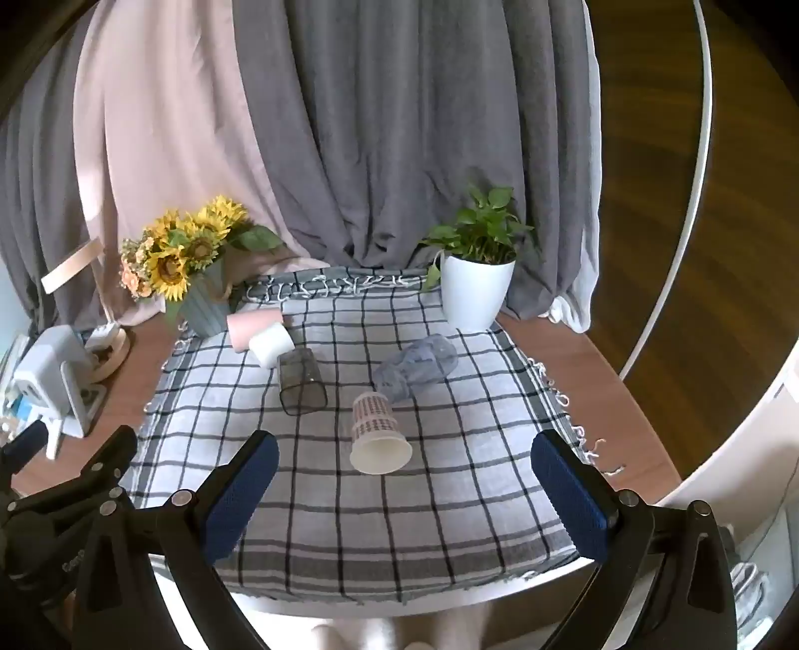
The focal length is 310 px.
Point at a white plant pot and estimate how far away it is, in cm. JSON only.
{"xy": [473, 287], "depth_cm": 52.4}
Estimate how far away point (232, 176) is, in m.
0.49
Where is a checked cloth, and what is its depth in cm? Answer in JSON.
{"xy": [467, 515], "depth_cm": 32.1}
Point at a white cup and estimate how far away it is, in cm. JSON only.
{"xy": [273, 341], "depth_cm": 47.9}
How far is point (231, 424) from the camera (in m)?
0.41
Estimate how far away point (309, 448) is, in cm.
38.9
